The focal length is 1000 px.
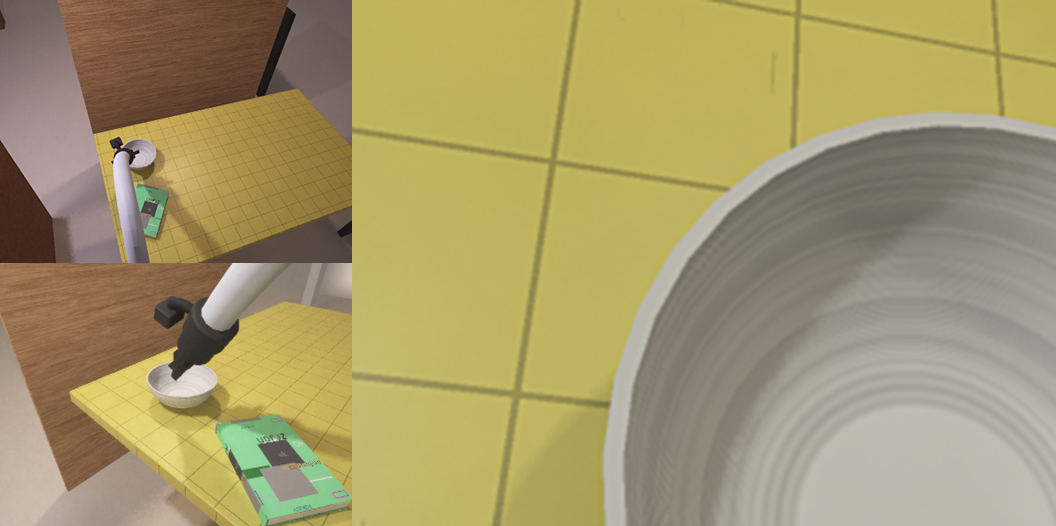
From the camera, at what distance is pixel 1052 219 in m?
0.209

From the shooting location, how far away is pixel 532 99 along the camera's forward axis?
240mm

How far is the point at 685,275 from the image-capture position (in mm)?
172

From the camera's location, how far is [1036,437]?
219 mm

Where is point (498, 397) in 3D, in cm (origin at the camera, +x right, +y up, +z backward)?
(-4.2, -2.8, -20.7)

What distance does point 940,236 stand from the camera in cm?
21.3

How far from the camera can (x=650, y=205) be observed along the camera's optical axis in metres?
0.233

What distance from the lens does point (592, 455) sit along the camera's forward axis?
0.672 ft

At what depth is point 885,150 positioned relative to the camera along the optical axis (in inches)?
7.59

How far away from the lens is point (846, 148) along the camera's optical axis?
0.187m
